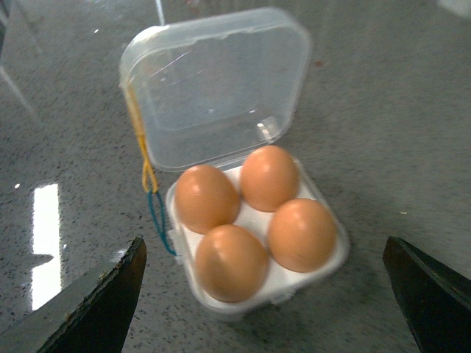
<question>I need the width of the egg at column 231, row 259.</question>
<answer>approximately 41 mm</answer>
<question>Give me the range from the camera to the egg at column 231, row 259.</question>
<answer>approximately 154 mm</answer>
